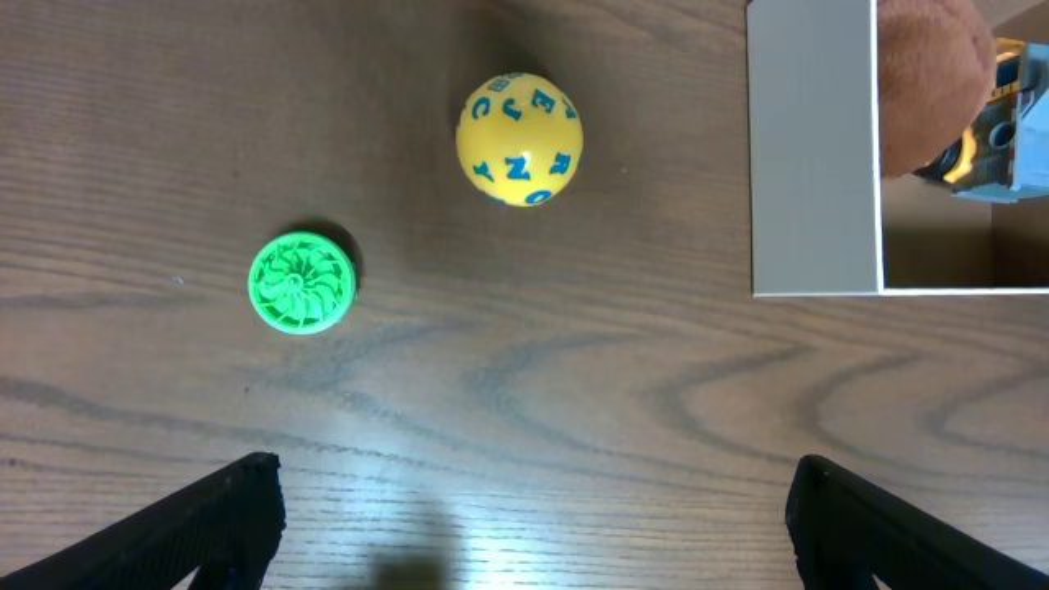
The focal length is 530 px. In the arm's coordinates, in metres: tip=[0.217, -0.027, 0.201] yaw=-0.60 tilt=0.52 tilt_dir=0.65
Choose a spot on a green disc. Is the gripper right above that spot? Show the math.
Green disc: pixel (300, 277)
Going straight down, the gripper lands at: (458, 367)
Gap right in the image ~ -0.081 m
Gap up in the image ~ 0.048 m
Image right, in the arm's axes = (cos(yaw), sin(yaw)) = (cos(-0.60), sin(-0.60)) = (0.825, -0.565)
Image up, in the arm's axes = (-sin(yaw), cos(yaw)) = (0.565, 0.825)
Move = gap right * image right + gap up * image up = -0.081 * (0.825, -0.565) + 0.048 * (0.565, 0.825) = (-0.040, 0.085) m
Goal = tip + move = (0.217, -0.027) + (-0.040, 0.085) = (0.177, 0.058) m
Distance to move = sqrt((-0.040)**2 + 0.085**2) = 0.094 m
Lined up (within 0.02 m)? 0.094 >= 0.02, so no
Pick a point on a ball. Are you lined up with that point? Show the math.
Ball: pixel (518, 131)
Going straight down, the gripper lands at: (458, 367)
Gap right in the image ~ 0.022 m
Gap up in the image ~ 0.115 m
Image right, in the arm's axes = (cos(yaw), sin(yaw)) = (cos(-0.60), sin(-0.60)) = (0.825, -0.565)
Image up, in the arm's axes = (-sin(yaw), cos(yaw)) = (0.565, 0.825)
Move = gap right * image right + gap up * image up = 0.022 * (0.825, -0.565) + 0.115 * (0.565, 0.825) = (0.083, 0.082) m
Goal = tip + move = (0.217, -0.027) + (0.083, 0.082) = (0.300, 0.055) m
Distance to move = sqrt(0.083**2 + 0.082**2) = 0.117 m
Lined up (within 0.02 m)? 0.117 >= 0.02, so no
